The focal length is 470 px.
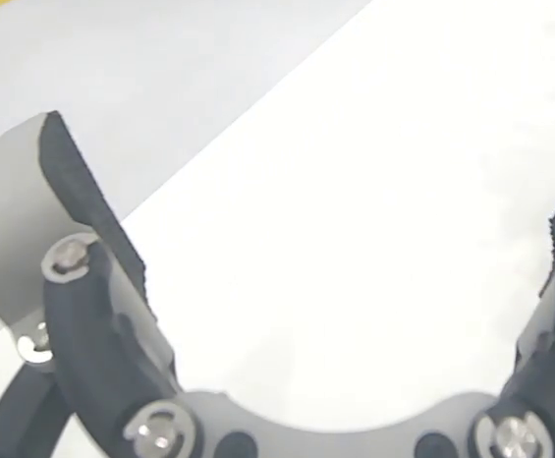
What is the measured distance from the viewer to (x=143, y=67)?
142.3 cm

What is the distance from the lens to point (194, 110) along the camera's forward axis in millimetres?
1316

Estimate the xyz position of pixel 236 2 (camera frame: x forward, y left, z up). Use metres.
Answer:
(1.621, 0.162, 0.814)

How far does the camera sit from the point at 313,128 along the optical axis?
43.4cm

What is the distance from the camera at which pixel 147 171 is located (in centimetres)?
119.8

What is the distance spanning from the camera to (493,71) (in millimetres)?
484

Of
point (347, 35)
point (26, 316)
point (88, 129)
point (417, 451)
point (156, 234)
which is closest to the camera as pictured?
point (417, 451)

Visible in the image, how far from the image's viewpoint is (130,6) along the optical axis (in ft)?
5.284

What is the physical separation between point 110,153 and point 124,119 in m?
0.126

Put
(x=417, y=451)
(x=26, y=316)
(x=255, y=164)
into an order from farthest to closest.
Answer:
(x=255, y=164), (x=26, y=316), (x=417, y=451)

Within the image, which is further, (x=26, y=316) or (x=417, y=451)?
(x=26, y=316)

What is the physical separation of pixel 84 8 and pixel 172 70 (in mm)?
494

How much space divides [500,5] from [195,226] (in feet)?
1.634

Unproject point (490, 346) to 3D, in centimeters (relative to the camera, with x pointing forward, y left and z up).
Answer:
(32.1, -14.3, -8.0)

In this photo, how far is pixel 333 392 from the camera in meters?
0.306

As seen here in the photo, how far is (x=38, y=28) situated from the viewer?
1535 millimetres

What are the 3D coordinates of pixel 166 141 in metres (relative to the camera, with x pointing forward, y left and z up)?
(1.256, 0.291, 0.229)

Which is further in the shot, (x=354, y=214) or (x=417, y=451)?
(x=354, y=214)

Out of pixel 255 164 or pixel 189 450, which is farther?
pixel 255 164

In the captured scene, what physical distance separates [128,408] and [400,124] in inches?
16.05

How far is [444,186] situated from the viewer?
0.398 m

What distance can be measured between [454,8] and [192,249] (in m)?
0.453

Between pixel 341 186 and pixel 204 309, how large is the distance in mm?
145
